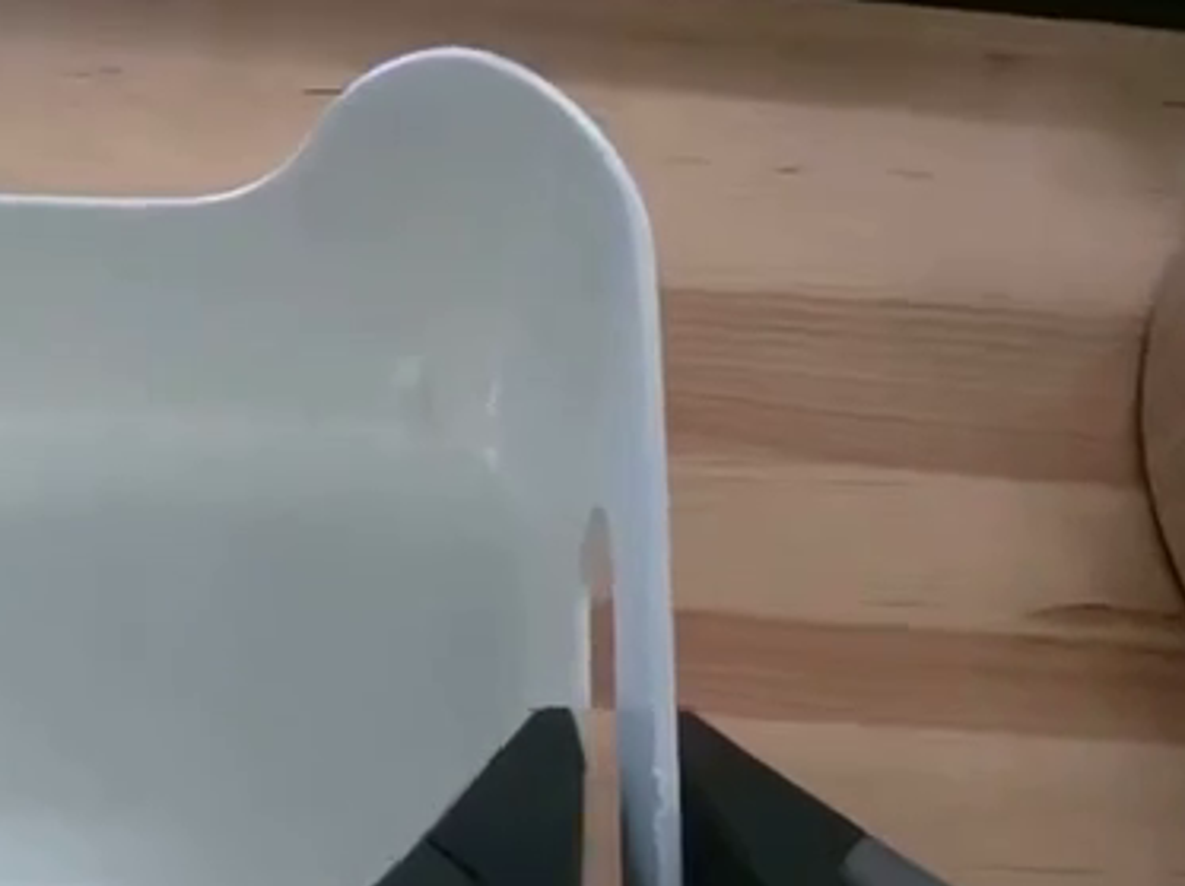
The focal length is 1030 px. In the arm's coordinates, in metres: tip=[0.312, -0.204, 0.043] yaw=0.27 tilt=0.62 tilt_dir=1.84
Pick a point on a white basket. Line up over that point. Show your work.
White basket: pixel (39, 509)
Where the gripper would land: (587, 781)
Offset right in the image ≈ -0.085 m
Offset up in the image ≈ 0.041 m
Image right, in the arm's axes = (cos(yaw), sin(yaw)) = (cos(0.27), sin(0.27)) = (0.964, 0.267)
Image up, in the arm's axes = (-sin(yaw), cos(yaw)) = (-0.267, 0.964)
Move = offset right × image right + offset up × image up = -0.085 × (0.964, 0.267) + 0.041 × (-0.267, 0.964) = (-0.093, 0.017) m
Goal = tip + move = (0.312, -0.204) + (-0.093, 0.017) = (0.219, -0.187) m
Distance to move = √((-0.093)² + 0.017²) = 0.095 m
Lined up before the move (within 0.02 m)? 0.095 ≥ 0.02, so no
